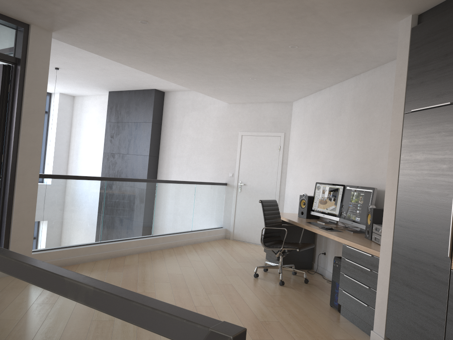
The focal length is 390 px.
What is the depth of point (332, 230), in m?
4.550
